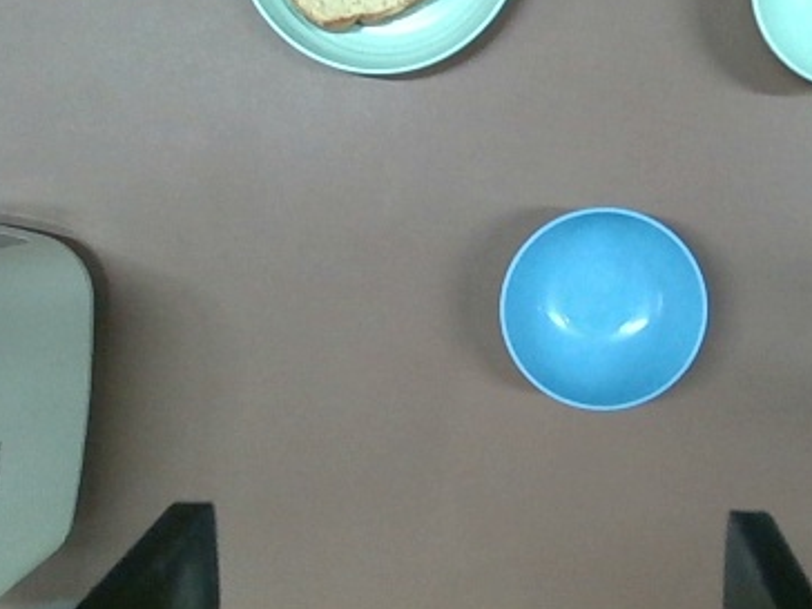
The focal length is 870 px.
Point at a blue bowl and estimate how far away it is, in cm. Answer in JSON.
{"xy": [605, 293], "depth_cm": 61.5}
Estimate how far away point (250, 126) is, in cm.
62.2
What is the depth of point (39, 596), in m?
0.662
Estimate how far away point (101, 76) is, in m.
0.622
